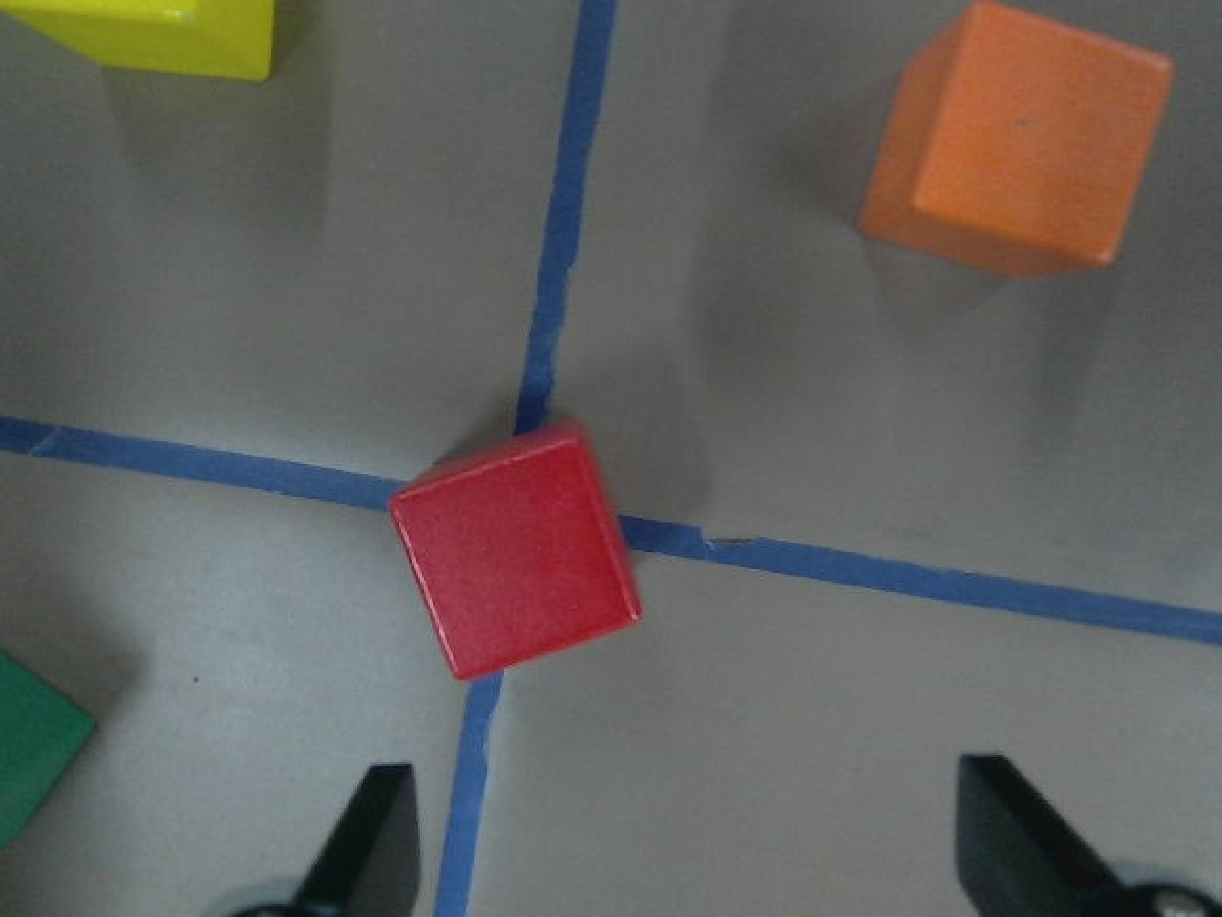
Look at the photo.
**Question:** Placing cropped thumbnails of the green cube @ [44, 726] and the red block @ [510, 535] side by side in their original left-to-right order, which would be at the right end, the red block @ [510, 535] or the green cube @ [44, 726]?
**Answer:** the red block

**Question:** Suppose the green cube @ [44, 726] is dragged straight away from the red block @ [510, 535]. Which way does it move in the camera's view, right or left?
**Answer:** left

